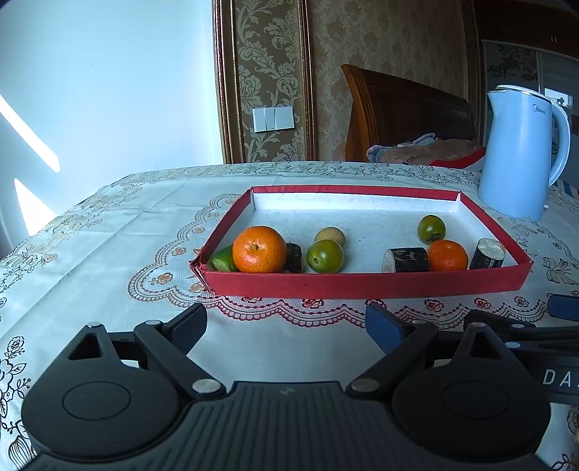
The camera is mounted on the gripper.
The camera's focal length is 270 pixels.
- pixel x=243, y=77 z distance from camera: 81.8 centimetres
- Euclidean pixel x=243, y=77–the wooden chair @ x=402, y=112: 93.7 centimetres
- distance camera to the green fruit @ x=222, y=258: 22.8 centimetres
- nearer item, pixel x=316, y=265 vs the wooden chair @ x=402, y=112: pixel x=316, y=265
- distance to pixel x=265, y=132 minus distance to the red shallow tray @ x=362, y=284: 75.1 centimetres
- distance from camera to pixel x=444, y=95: 163.1 centimetres
